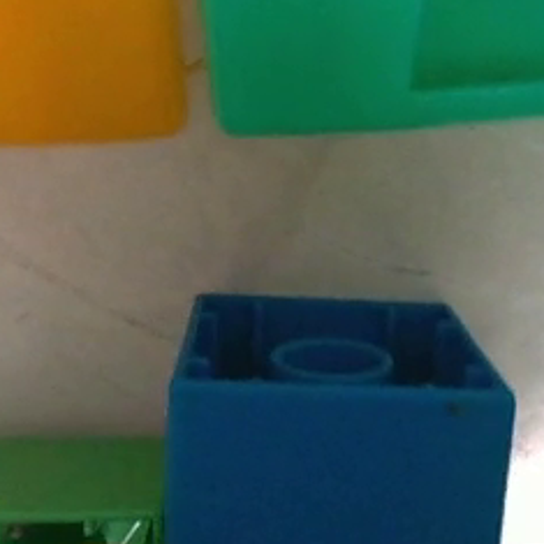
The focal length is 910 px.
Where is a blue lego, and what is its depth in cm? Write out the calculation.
Position in the image: (336, 436)
Opposite edges: (168, 526), (498, 540)
Size in the image = √((498 − 168)² + (540 − 526)²) = 330 px
Physical size ≈ 3.1 cm
Distance from the camera = focal length × physical size / size in the image = 910 × 3.1 / 330 = 8.5 cm
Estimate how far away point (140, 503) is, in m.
0.100
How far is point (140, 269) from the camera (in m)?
0.110
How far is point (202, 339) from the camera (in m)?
0.101
